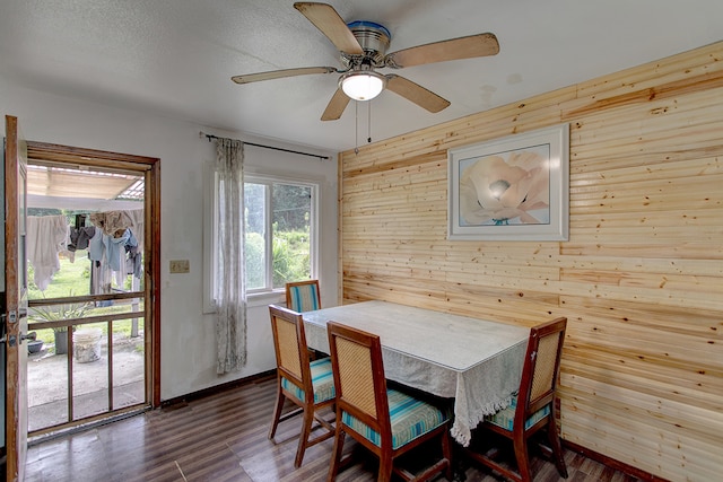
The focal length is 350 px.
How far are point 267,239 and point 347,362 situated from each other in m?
2.21

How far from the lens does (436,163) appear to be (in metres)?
3.28

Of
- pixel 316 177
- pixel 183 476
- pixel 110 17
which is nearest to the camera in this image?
pixel 110 17

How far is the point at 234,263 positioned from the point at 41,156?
1617mm

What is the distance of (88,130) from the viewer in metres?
2.70

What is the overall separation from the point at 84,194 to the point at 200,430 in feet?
7.66

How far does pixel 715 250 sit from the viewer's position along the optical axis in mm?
1878

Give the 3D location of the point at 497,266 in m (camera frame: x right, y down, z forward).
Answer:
(1.09, 0.21, 2.81)

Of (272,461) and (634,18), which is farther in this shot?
(272,461)

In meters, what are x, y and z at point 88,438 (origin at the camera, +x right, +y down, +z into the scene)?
(-2.01, 1.46, 2.59)

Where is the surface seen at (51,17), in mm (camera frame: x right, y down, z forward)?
(-1457, -1051, 1647)

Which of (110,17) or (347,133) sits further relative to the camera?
(347,133)

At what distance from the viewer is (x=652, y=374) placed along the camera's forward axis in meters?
2.07

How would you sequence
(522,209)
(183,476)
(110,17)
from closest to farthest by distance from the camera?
(110,17)
(183,476)
(522,209)

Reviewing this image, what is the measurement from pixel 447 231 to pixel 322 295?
5.99 ft

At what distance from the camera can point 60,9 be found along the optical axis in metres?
1.59

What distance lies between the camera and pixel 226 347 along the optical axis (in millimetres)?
3338

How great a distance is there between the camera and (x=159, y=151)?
3.04 m

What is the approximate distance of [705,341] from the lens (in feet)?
6.25

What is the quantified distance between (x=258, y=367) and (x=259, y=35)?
3.07 metres

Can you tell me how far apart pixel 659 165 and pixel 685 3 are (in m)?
0.84

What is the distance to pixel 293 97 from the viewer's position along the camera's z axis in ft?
8.63

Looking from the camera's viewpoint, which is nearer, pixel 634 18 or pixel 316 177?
pixel 634 18
